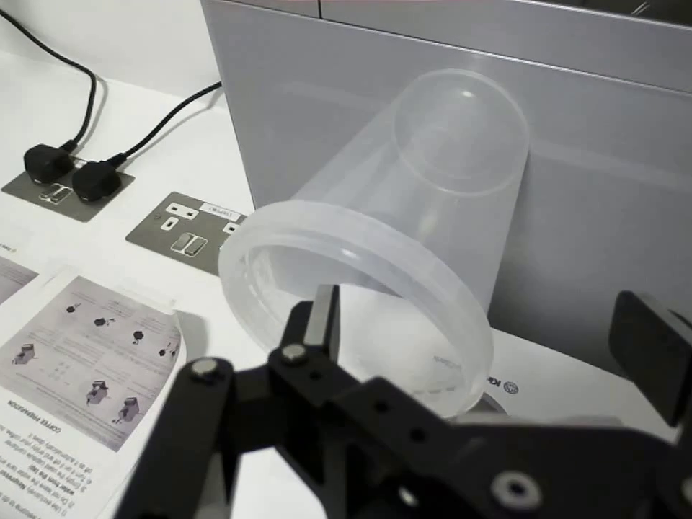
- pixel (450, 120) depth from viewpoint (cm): 22.6
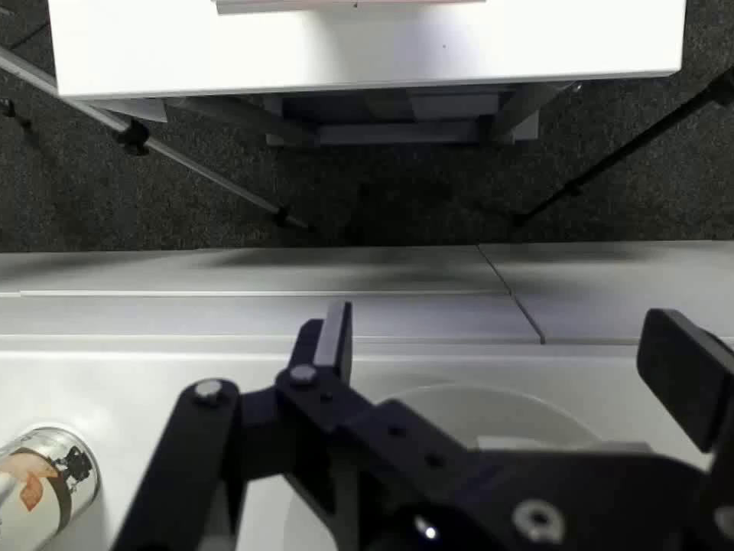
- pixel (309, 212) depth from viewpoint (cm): 126.3
